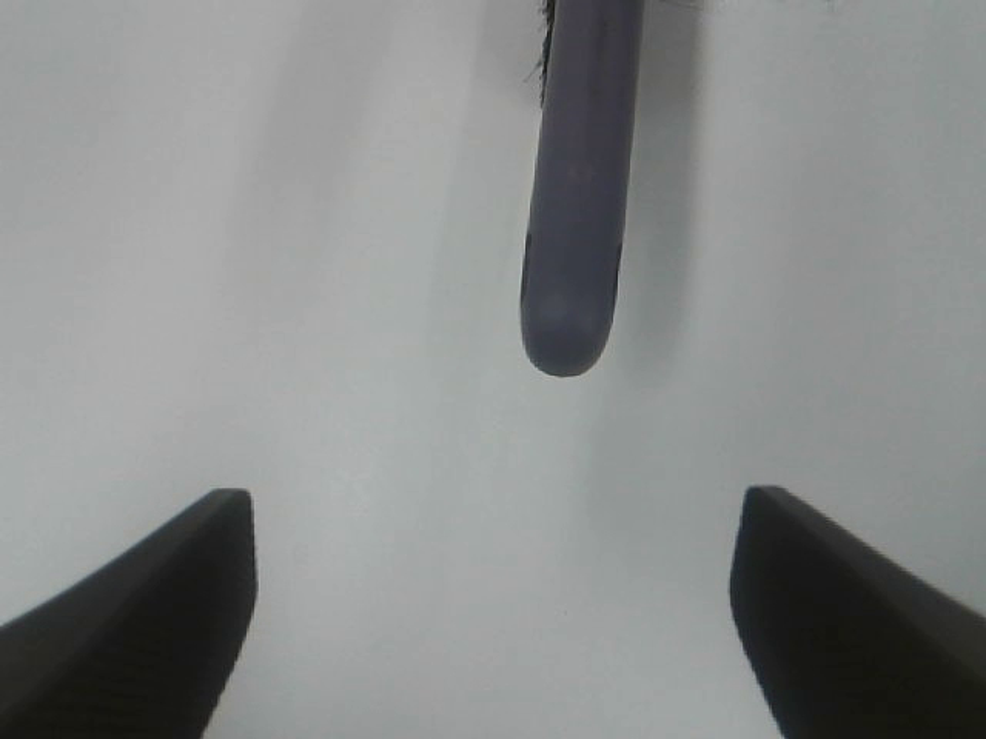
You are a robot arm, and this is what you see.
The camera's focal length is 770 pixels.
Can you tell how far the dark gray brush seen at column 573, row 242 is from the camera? 21.8 cm
